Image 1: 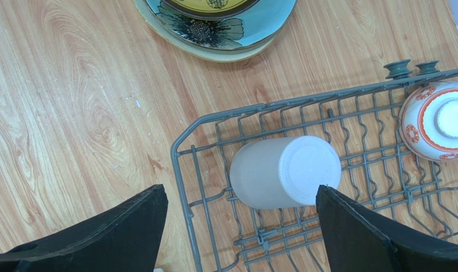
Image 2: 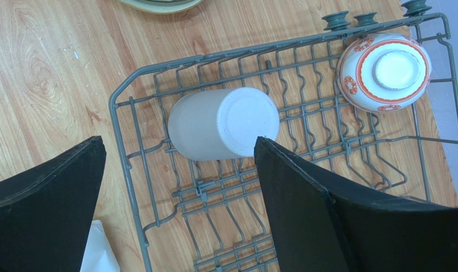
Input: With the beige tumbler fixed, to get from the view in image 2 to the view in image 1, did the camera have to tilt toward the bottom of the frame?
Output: no
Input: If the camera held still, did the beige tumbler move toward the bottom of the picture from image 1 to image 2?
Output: no
